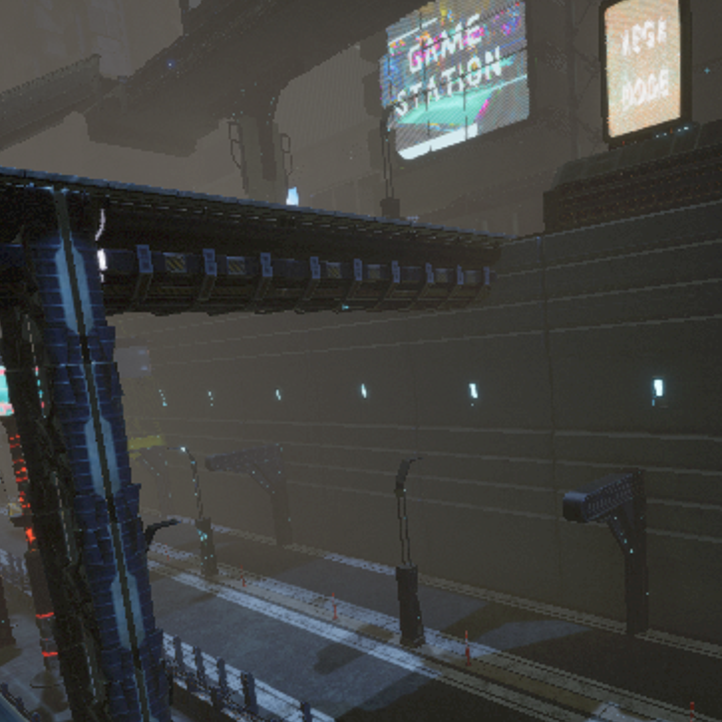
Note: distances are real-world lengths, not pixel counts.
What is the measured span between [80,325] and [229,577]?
56.2 ft

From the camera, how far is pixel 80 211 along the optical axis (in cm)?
1263

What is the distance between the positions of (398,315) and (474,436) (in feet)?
18.4

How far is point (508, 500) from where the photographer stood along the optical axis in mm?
20833

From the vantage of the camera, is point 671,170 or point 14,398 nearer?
point 14,398

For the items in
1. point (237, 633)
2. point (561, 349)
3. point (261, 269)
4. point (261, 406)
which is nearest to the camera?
point (261, 269)

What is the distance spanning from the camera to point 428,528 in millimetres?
24077

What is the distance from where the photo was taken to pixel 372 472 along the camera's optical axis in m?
26.0

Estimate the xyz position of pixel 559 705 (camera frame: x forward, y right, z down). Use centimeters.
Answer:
(1404, 485, 841)

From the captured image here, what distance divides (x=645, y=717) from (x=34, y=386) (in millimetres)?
15258

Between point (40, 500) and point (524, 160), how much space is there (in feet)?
86.9

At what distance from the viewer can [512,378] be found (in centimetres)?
2071

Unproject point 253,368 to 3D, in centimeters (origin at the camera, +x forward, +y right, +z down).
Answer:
(3181, -491, 60)

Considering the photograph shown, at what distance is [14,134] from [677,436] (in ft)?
118

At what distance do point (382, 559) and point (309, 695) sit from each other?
1030 centimetres

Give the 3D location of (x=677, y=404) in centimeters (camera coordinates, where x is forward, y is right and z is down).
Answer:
(1656, 877, 121)

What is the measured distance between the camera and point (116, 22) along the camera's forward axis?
70.7 meters

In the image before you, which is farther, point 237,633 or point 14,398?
point 237,633

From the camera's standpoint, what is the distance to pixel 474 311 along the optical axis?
21478mm

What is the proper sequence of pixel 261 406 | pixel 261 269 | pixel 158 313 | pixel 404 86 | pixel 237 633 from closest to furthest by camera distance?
pixel 261 269 → pixel 158 313 → pixel 237 633 → pixel 261 406 → pixel 404 86

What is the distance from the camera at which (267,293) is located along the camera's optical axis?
1539 centimetres

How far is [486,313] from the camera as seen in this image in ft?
69.3

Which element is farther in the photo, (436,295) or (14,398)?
(436,295)
